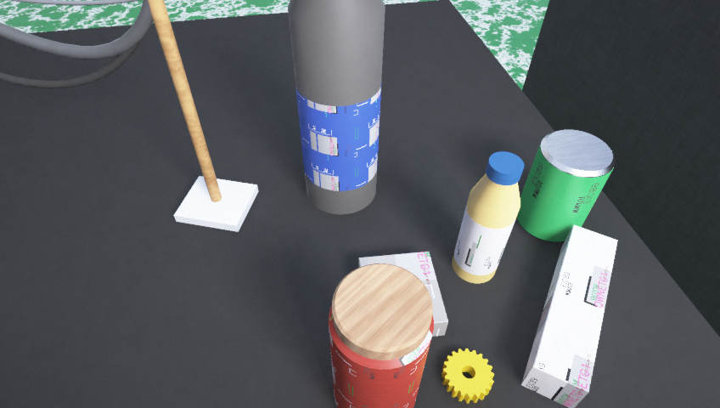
| the gear at (465, 384) distance from lens (cm) | 40 |
| the box at (571, 319) observed depth (cm) | 42 |
| farther from lens, the can at (564, 184) or the spot at (2, 96) | spot at (2, 96) |
